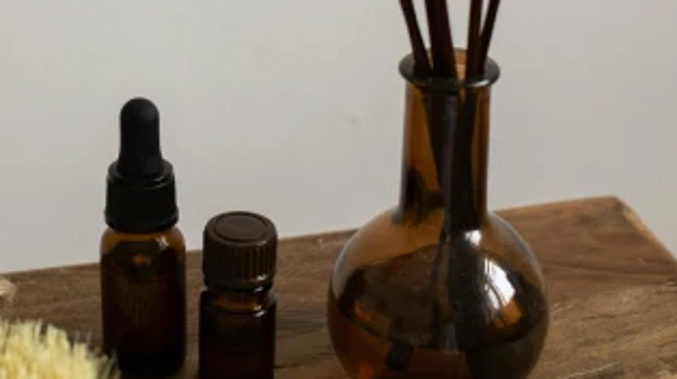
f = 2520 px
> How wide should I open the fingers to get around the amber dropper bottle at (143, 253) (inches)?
Something like 1.0 inches.
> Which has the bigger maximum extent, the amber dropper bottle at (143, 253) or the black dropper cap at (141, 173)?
Going with the amber dropper bottle.
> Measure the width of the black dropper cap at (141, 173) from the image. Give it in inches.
0.8 inches, roughly.
